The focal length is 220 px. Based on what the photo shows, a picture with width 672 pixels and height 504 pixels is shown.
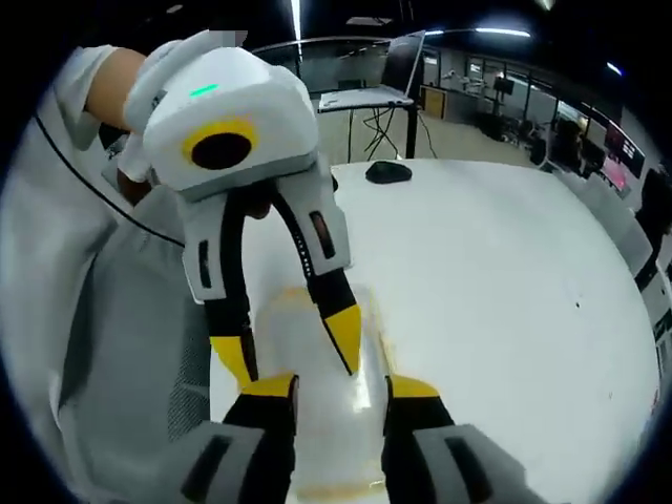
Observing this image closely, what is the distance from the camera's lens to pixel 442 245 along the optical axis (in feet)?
1.042

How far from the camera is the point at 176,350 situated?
0.736ft

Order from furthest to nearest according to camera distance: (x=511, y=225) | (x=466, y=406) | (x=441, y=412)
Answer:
(x=511, y=225) > (x=466, y=406) > (x=441, y=412)

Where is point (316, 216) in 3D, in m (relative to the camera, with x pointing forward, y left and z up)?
(0.117, 0.011, 0.028)

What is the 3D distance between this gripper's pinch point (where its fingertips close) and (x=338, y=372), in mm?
105

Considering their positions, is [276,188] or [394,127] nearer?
[276,188]

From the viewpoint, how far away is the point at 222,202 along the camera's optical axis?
0.348 ft

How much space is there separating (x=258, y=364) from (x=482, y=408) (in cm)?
26.0

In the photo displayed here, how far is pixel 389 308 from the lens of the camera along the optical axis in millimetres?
260

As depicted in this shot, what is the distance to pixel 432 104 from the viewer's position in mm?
3223

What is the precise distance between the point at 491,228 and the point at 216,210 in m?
0.426

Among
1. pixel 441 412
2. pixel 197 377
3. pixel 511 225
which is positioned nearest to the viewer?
pixel 441 412

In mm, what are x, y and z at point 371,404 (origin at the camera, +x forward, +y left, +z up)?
(191, -34, -138)

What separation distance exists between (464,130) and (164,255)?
4.541 m

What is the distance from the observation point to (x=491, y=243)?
0.314 m

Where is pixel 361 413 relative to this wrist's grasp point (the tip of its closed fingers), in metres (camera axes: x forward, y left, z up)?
(0.059, -0.013, -0.090)

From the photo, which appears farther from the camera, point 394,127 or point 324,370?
point 394,127

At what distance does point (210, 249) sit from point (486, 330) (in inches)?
11.66

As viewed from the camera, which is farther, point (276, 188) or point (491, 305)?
point (491, 305)

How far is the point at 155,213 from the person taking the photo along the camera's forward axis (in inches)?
9.46

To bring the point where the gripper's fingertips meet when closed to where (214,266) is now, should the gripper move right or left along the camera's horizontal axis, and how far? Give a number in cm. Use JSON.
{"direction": "left", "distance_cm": 7.9}

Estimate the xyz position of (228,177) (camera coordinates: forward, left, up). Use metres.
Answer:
(0.091, 0.052, 0.043)

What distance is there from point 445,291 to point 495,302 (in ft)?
0.258

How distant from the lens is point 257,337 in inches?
9.76

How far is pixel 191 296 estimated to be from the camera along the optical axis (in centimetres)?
28.1

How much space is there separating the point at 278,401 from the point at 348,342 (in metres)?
0.059

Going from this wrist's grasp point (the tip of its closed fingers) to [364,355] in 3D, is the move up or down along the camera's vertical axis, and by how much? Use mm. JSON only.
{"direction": "down", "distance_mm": 39}
